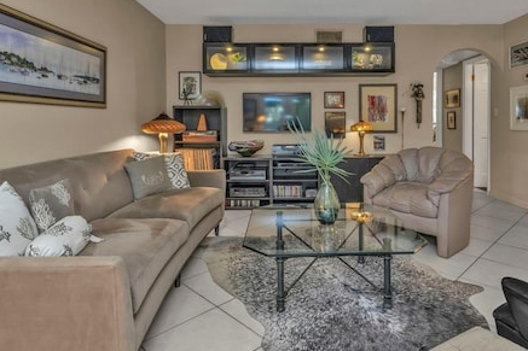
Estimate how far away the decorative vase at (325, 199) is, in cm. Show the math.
Endpoints: (326, 178), (326, 224)
Actual span ≈ 35.0 cm
Span in the image = 224 - 178 = 46 px
Focal length ≈ 320 px
Depth = focal length · actual span / span in the image = 320 · 35.0 / 46 = 243.5 cm
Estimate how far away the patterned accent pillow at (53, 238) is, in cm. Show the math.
Endpoints: (25, 255), (81, 216)
Actual span ≈ 34.1 cm
Span in the image = √((81 - 25)² + (255 - 216)²) = 68 px
Depth = focal length · actual span / span in the image = 320 · 34.1 / 68 = 160.5 cm
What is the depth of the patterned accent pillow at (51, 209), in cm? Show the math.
Endpoints: (30, 212), (73, 199)
Actual span ≈ 26.6 cm
Span in the image = √((73 - 30)² + (212 - 199)²) = 45 px
Depth = focal length · actual span / span in the image = 320 · 26.6 / 45 = 189.2 cm
